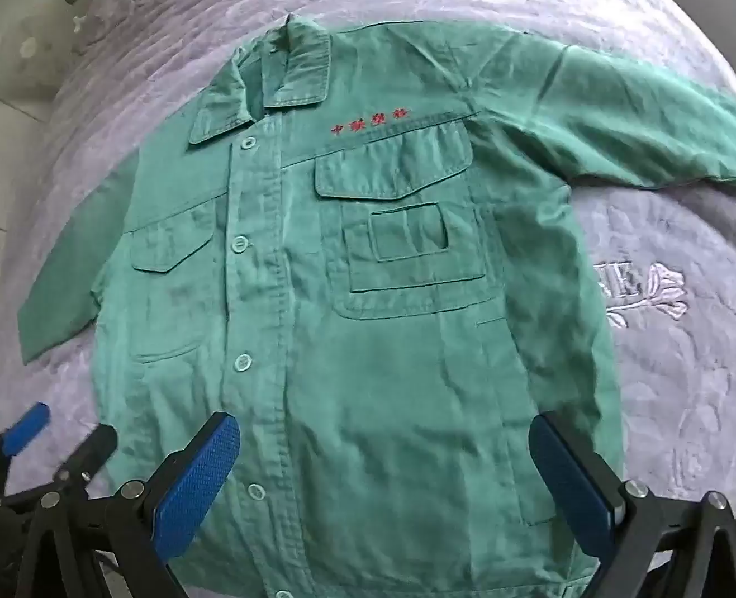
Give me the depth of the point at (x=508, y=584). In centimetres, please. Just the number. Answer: 13.4
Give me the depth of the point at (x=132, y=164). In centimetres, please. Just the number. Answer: 36.5
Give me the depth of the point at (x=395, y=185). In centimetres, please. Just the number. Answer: 23.2
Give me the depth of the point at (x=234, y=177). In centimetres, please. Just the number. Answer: 28.0
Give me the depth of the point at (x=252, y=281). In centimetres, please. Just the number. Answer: 23.4
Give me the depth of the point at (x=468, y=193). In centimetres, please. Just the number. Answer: 21.7
